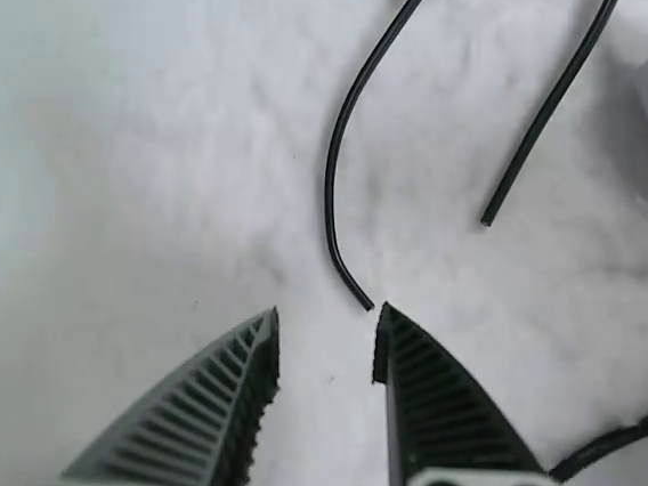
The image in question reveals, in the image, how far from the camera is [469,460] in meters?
0.084

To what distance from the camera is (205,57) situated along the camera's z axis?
19.2cm

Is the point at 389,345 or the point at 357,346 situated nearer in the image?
the point at 389,345

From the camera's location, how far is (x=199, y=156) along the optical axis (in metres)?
0.187

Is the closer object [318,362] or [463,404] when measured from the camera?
[463,404]

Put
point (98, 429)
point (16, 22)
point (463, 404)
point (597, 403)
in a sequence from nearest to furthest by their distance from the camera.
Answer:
point (463, 404), point (597, 403), point (98, 429), point (16, 22)

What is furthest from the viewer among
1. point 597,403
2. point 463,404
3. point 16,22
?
point 16,22

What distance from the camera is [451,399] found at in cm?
9.7

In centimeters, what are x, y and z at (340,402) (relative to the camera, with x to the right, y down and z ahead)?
(0.5, 5.2, 17.0)

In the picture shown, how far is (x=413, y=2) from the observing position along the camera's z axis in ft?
0.565

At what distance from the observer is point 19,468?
0.183m

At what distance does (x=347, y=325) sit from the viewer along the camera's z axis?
173 millimetres

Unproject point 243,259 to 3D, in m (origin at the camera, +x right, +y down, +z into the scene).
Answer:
(-0.028, 0.006, 0.180)

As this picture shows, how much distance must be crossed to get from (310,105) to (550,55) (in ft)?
0.270

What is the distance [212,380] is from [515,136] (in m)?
0.128

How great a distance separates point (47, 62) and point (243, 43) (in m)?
0.080

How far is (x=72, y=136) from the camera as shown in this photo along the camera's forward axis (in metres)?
0.195

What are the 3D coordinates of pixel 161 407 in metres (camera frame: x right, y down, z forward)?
(-0.029, 0.030, 0.093)

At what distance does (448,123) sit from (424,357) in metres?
0.095

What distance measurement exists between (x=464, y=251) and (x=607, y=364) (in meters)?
0.054

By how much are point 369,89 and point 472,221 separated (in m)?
0.059

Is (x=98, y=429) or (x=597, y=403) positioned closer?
(x=597, y=403)

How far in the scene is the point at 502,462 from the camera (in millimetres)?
83
